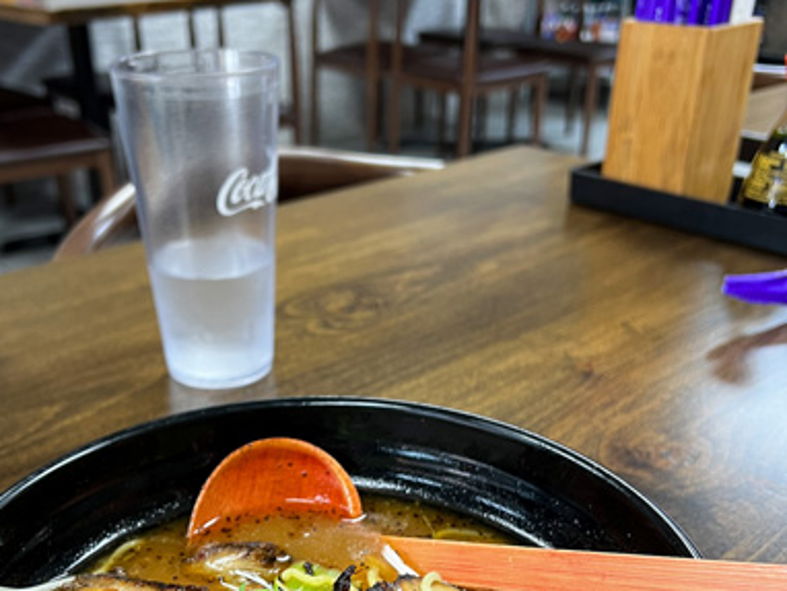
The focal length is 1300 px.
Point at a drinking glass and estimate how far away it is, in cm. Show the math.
Pixel: (207, 204)
Edge pixels: (190, 52), (223, 386)
Apparent size = √((223 − 190)² + (386 − 52)²) = 336 px
True size ≈ 13.4 cm
Distance = focal length × true size ÷ apparent size = 1300 × 13.4 ÷ 336 = 51.8 cm
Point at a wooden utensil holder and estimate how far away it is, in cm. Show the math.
Pixel: (680, 106)
Edge pixels: (658, 188), (701, 25)
Apparent size = √((701 − 658)² + (188 − 25)²) = 169 px
True size ≈ 9.0 cm
Distance = focal length × true size ÷ apparent size = 1300 × 9.0 ÷ 169 = 69.2 cm
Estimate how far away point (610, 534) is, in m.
0.396
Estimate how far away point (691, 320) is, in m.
0.600
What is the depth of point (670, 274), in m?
0.649
